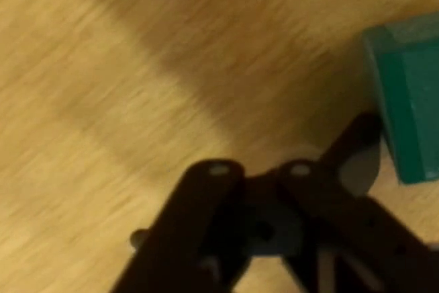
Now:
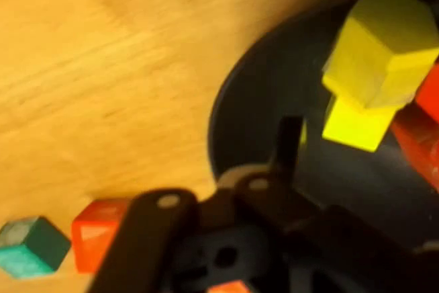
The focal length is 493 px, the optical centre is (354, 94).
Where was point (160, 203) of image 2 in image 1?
on the gripper
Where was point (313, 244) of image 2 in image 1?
on the gripper
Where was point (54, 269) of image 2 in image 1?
out of view
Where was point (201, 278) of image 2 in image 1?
on the gripper
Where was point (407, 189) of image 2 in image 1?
out of view
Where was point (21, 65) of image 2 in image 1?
out of view
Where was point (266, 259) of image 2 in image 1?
on the gripper
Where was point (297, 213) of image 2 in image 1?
on the gripper
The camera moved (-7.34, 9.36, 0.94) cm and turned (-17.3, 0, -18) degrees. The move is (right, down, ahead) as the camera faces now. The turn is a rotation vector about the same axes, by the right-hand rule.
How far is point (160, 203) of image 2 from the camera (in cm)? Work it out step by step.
In image 1: it moves with the camera, so can't triangulate
Depth ≈ 10.4 cm
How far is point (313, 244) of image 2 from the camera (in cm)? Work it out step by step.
In image 1: it moves with the camera, so can't triangulate
Depth ≈ 8.8 cm
